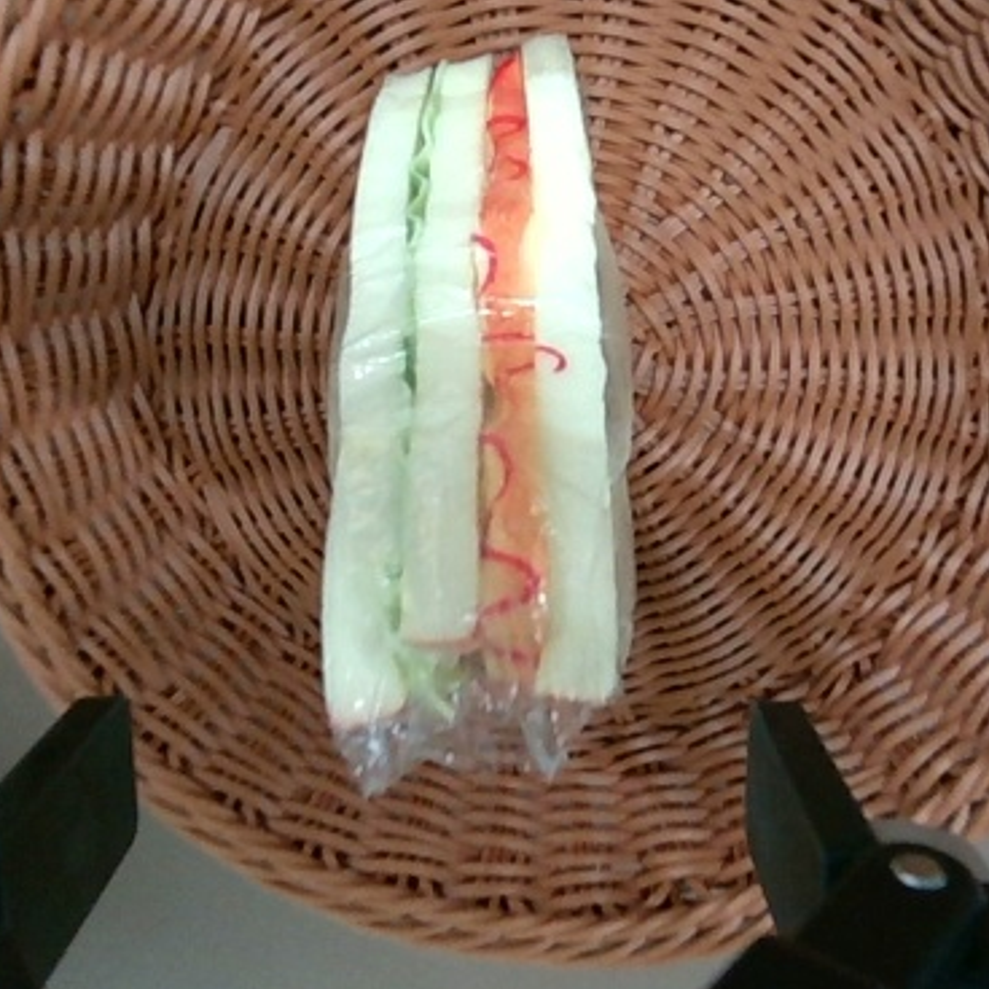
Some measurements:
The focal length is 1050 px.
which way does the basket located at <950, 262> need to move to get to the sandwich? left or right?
left
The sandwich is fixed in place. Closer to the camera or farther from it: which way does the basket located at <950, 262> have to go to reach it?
closer
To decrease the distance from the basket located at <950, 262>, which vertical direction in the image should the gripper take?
up
